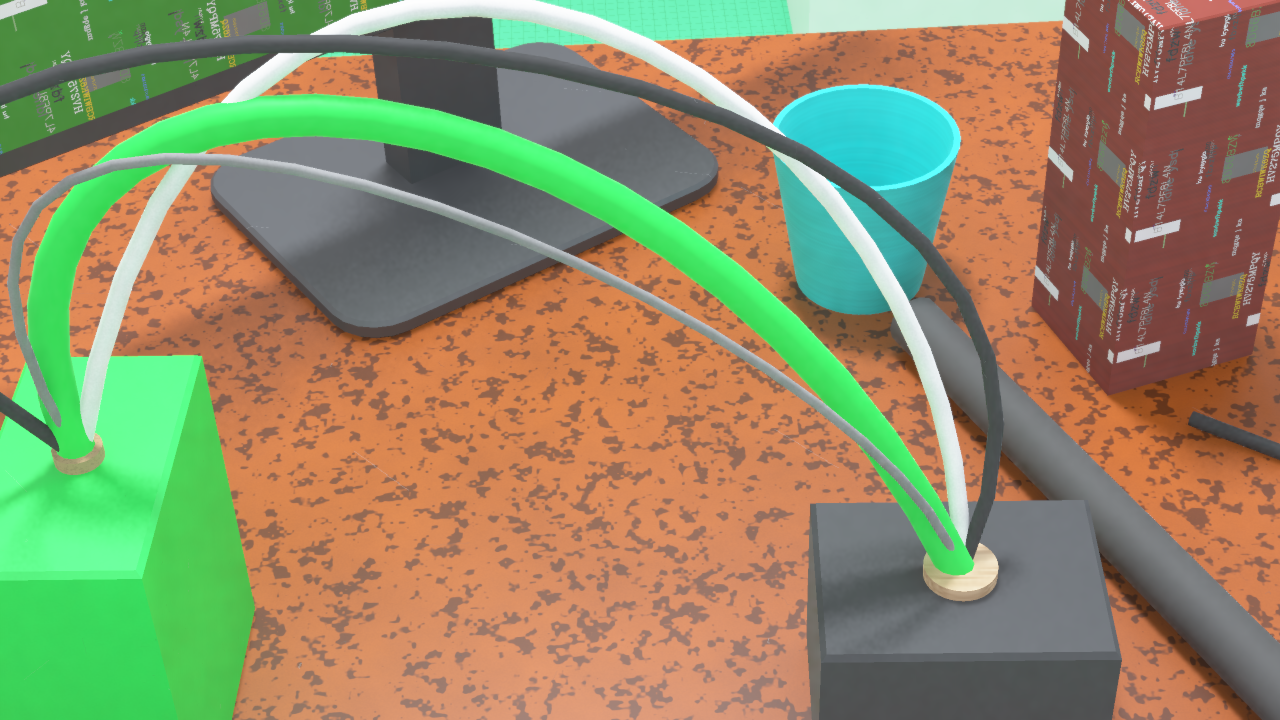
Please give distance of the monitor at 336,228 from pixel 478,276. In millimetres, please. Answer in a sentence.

The distance is about 83 millimeters.

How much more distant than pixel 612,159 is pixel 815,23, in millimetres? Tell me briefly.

Something like 1479 millimeters.

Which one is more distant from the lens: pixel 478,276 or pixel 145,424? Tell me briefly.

Pixel 478,276, by depth.

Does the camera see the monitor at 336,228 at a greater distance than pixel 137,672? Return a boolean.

true

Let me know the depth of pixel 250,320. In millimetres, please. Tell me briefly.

Close to 1001 millimeters.

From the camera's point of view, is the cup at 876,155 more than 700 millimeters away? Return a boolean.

true

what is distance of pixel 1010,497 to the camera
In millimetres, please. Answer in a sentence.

Its depth is about 893 millimeters.

